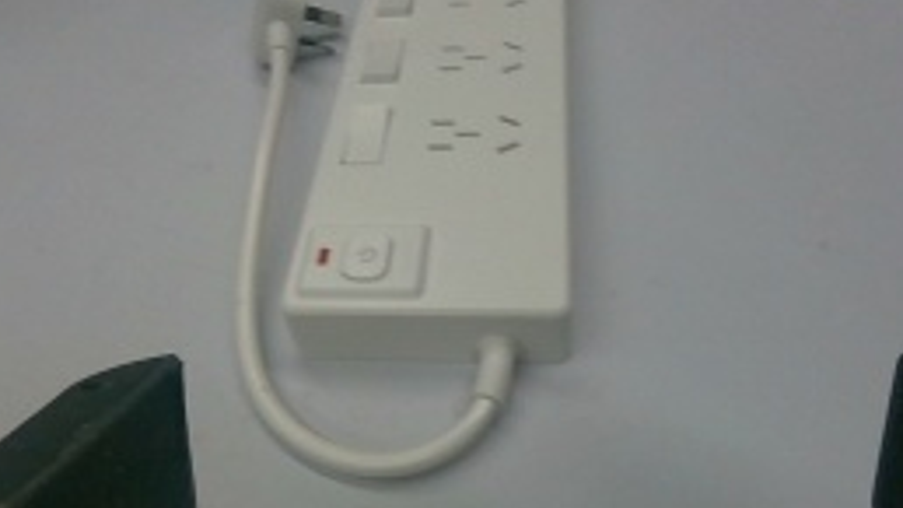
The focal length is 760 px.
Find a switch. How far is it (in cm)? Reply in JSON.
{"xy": [372, 113], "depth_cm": 27.2}
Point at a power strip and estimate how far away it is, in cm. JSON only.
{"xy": [428, 271], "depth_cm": 22.7}
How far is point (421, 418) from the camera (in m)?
0.225
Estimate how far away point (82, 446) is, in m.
0.073
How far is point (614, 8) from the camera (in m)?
0.343
